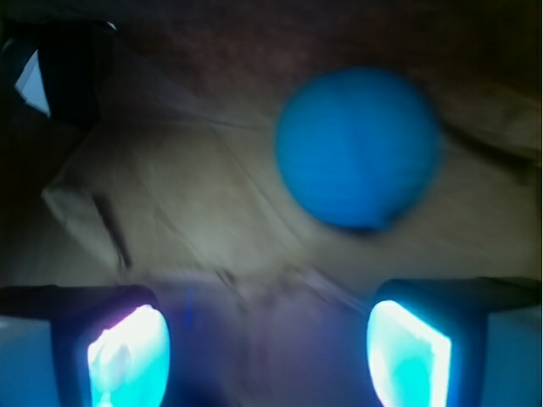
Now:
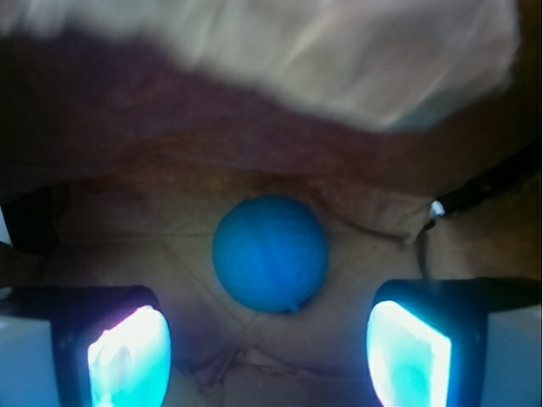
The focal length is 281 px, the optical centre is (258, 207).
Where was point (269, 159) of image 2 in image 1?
[368, 22]
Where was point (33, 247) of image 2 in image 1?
[70, 118]
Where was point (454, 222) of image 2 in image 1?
out of view
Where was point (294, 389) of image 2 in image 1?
[355, 327]
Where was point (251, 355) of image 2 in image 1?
[308, 275]
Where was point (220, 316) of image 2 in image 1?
[274, 225]
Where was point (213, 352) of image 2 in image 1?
[260, 264]
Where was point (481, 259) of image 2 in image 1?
out of view
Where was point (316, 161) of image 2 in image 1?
[434, 29]
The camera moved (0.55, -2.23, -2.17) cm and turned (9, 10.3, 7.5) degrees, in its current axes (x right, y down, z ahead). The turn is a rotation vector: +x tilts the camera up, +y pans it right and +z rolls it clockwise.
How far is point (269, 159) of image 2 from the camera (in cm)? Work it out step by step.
Match in image 1: (368, 22)
Lens distortion: too large to triangulate
Estimated depth ≈ 10.3 cm
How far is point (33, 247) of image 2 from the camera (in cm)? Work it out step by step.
Match in image 1: (70, 118)
Lens distortion: too large to triangulate
Estimated depth ≈ 10.2 cm
